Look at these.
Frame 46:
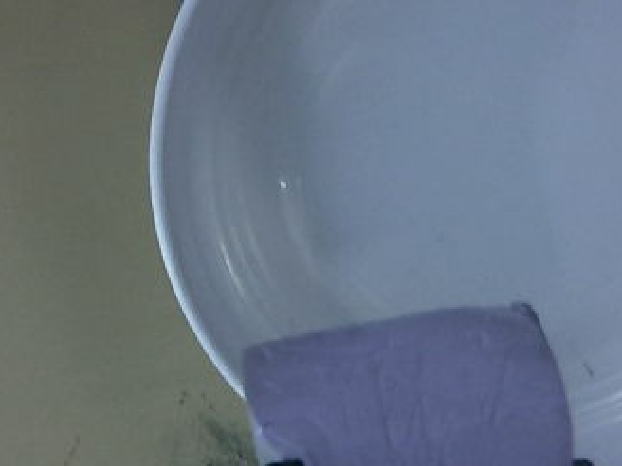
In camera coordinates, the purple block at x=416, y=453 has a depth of 0.14 m.
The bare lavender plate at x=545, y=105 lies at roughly 0.25 m from the camera.
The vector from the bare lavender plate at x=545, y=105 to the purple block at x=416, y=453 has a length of 0.14 m.
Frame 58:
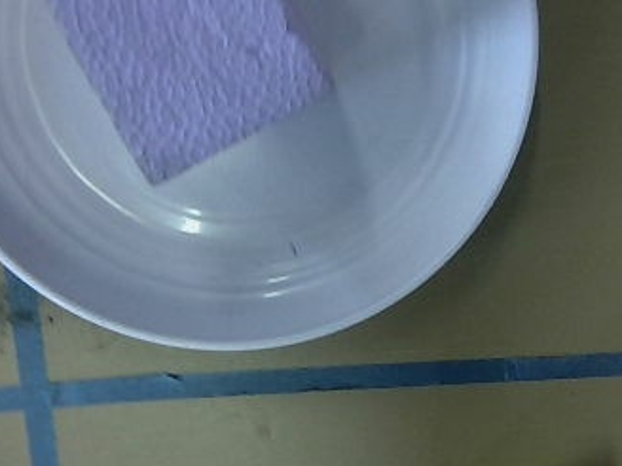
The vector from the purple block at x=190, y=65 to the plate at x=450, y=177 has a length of 0.10 m.
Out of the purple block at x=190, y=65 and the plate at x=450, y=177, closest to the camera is the purple block.
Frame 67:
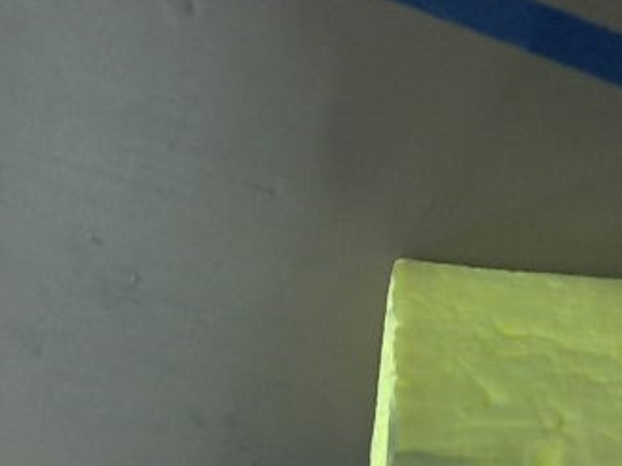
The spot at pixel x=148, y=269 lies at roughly 0.20 m from the camera.
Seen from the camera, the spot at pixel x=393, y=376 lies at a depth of 0.16 m.
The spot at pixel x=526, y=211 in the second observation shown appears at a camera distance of 0.31 m.
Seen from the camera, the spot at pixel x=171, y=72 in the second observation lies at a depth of 0.23 m.
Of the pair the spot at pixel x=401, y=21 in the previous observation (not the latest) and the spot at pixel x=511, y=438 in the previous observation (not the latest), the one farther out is the spot at pixel x=511, y=438 in the previous observation (not the latest).
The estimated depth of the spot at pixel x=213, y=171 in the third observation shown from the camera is 0.19 m.
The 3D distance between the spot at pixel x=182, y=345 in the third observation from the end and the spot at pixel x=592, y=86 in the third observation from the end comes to 0.15 m.
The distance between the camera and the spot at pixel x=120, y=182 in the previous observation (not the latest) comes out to 0.30 m.
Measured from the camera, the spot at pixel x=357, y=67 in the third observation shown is 0.17 m away.
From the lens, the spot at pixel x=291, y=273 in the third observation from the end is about 0.26 m away.
